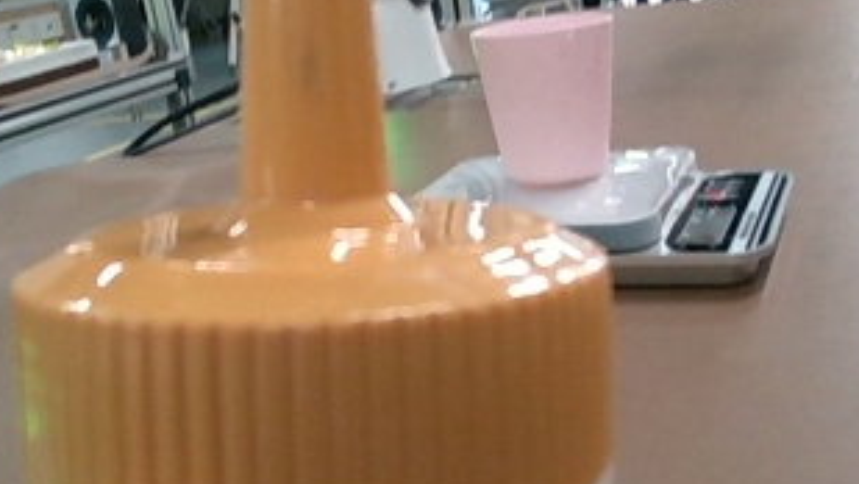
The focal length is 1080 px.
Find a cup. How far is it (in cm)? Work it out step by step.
Location: (543, 65)
Edges: (543, 18), (543, 184)
Size in the image = 184 − 18 = 166 px
Physical size ≈ 8.7 cm
Depth = focal length × physical size ÷ size in the image = 1080 × 8.7 ÷ 166 = 56.6 cm
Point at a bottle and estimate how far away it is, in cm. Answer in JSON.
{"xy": [321, 399], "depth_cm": 7.8}
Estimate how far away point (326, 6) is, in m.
0.10
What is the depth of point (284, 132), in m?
0.10
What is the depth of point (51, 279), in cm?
8.9
